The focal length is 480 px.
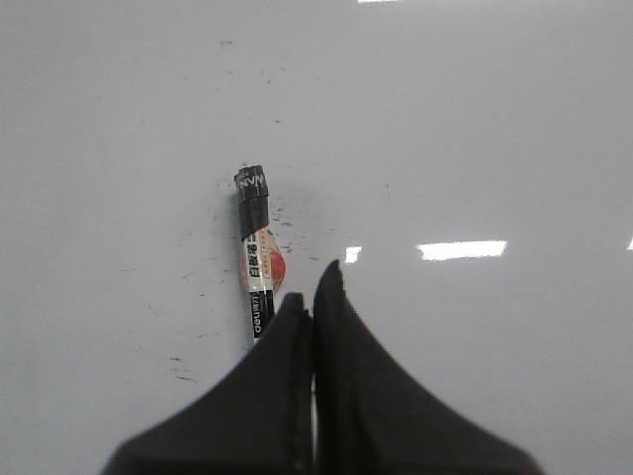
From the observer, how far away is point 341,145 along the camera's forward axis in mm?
342

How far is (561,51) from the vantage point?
35.5cm

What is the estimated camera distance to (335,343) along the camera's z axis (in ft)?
0.301

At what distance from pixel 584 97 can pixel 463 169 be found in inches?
4.10

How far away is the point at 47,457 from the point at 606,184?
41.7 cm

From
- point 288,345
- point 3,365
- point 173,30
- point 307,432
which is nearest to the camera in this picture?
point 307,432

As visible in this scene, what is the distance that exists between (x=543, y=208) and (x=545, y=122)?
2.45 inches

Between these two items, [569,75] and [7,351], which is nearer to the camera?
[7,351]

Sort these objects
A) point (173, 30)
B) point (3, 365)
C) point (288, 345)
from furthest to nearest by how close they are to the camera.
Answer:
point (173, 30) → point (3, 365) → point (288, 345)

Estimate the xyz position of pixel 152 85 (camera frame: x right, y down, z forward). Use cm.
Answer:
(-11.6, -9.2, 34.5)

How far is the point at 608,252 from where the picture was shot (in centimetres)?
33.6

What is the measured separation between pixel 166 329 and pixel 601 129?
334 mm

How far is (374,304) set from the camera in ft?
1.072

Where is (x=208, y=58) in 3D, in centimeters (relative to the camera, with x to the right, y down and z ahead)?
(-7.8, -11.2, 34.8)

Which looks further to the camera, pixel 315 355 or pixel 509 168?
pixel 509 168

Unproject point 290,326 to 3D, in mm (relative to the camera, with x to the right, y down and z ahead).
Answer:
(-6, 24, 103)

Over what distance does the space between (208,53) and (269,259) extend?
15.7 cm

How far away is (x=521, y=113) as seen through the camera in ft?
1.145

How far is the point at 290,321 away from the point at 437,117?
27.3 centimetres

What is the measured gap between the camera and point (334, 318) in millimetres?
101

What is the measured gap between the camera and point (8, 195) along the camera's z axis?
0.331m

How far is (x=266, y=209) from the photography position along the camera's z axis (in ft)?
1.026
